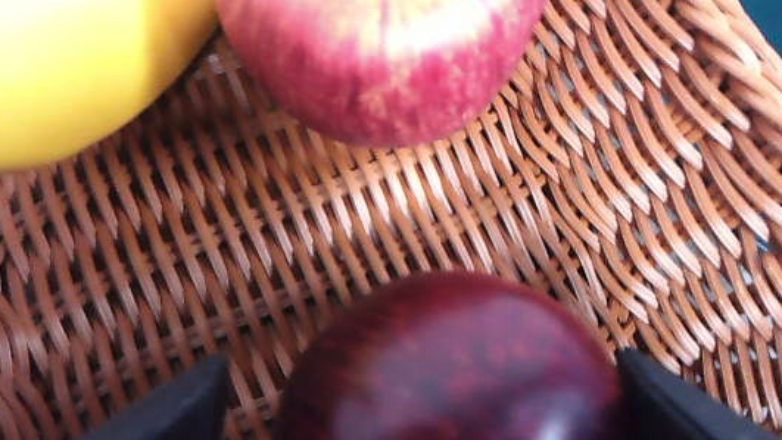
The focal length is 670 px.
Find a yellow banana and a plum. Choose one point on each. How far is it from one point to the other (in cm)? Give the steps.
Yellow banana: at (62, 33), depth ≈ 11.9 cm
Plum: at (451, 431), depth ≈ 10.0 cm
Gap across the image ≈ 9.4 cm
Depth gap = 11.9 - 10.0 = 1.9 cm
Total distance = √(gap across the image² + depth gap²) = √(9.4² + 1.9²) = 9.6 cm
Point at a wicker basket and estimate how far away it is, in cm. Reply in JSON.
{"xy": [709, 194], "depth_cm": 14.7}
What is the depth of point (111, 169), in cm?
16.5
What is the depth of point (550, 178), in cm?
17.7
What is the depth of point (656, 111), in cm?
15.0
